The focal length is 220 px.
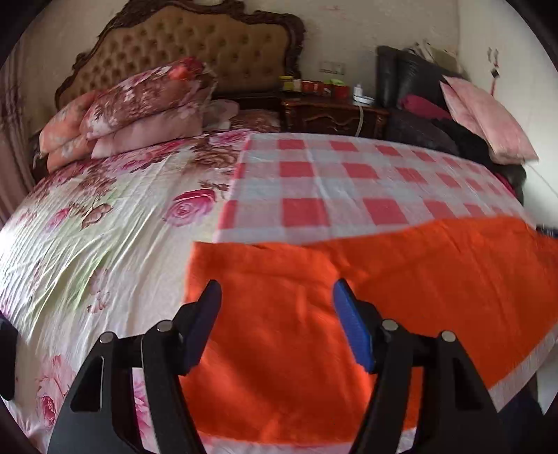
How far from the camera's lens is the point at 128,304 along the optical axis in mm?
292

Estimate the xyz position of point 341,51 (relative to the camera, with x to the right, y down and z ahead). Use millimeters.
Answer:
(419, -1169, 1008)

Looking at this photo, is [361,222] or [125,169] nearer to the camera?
[361,222]

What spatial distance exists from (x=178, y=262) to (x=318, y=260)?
0.278 metres

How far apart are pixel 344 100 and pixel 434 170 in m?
0.856

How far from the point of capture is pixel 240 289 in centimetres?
18.8

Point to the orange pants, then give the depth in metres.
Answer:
(401, 279), 0.185 metres

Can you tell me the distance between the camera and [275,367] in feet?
0.457

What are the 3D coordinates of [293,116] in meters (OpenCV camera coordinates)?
(0.072, -0.546, 0.933)

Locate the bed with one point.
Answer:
[87, 224]

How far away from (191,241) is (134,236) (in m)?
0.151

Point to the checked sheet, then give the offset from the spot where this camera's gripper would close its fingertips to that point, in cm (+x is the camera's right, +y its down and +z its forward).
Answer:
(349, 189), offset (10.7, -9.6, 17.7)

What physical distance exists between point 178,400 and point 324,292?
0.157 metres

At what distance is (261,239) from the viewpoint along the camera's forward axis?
0.236m

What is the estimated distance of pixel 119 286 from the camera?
31.3 centimetres

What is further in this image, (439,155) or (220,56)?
(220,56)

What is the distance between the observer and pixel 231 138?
31.50 inches

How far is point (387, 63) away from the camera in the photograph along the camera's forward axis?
880 mm

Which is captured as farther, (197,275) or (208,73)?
(208,73)

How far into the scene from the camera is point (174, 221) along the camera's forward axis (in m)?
0.443
